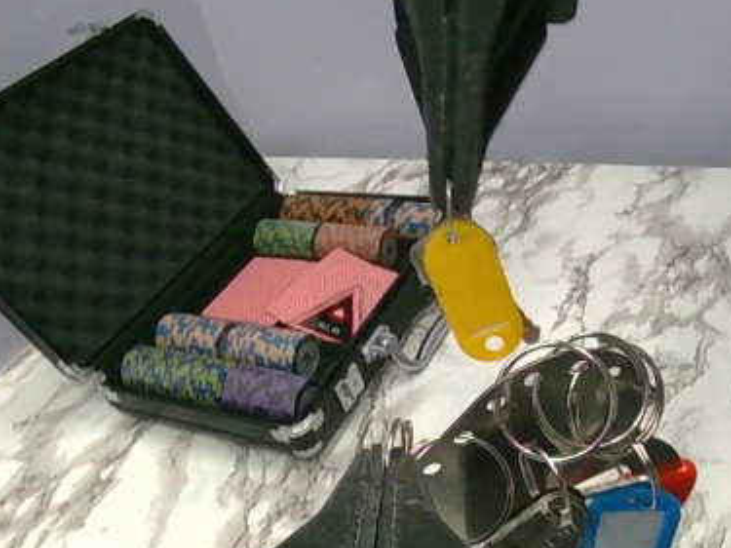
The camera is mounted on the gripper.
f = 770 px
the yellow key end-to-end length: 4.7 cm.
the yellow key physical width: 2.1 cm.
estimated depth of the yellow key: 23.0 cm.
